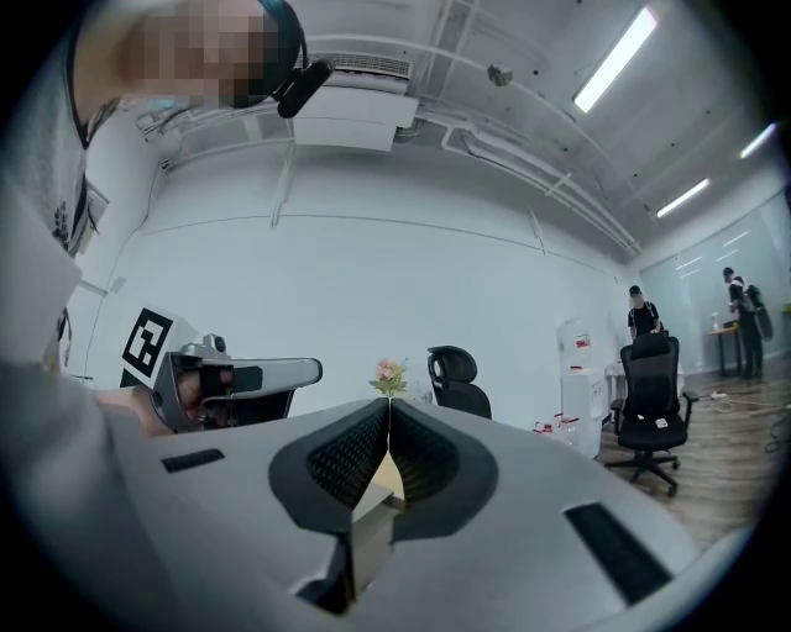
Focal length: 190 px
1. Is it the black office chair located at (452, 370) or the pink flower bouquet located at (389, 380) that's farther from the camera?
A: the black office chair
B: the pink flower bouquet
A
